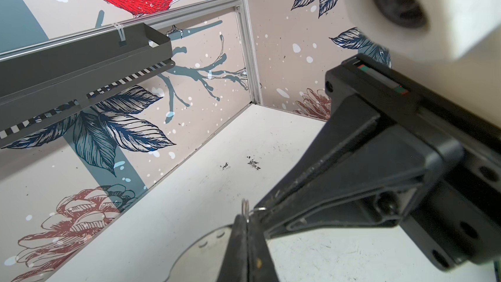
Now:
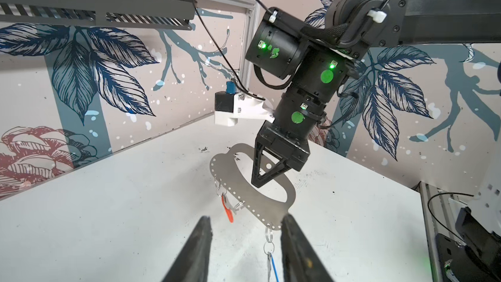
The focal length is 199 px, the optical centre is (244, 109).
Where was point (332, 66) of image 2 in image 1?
moved
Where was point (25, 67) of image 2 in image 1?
[52, 151]
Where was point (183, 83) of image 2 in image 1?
[192, 105]
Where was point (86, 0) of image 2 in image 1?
[65, 93]
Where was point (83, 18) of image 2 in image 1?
[70, 106]
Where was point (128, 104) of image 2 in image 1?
[148, 144]
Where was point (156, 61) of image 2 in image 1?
[160, 97]
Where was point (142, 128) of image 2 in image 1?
[168, 159]
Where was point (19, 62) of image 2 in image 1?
[46, 149]
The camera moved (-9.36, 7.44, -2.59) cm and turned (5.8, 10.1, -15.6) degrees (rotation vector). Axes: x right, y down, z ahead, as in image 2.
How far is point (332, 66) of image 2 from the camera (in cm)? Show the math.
Same point in image 1: it moved, so can't triangulate
Depth by eye: about 23.4 cm
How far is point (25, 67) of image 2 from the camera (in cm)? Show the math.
Same point in image 1: (52, 151)
Lens distortion: small
Without the rotation = (52, 151) rotated by (-5.8, -10.1, 15.6) degrees = (-43, 112)
Disparity in x = -43 - 25 = -68 px
Pixels from centre = -43 - 244 = -287 px
Depth = (focal length * move right - pixels from centre * move ahead) / disparity = (199 * (-9.36) - (-287) * (-2.59)) / (-68) = (-1862.64 - 743.33) / (-68) = -2605.97 / (-68) = 38.3 cm
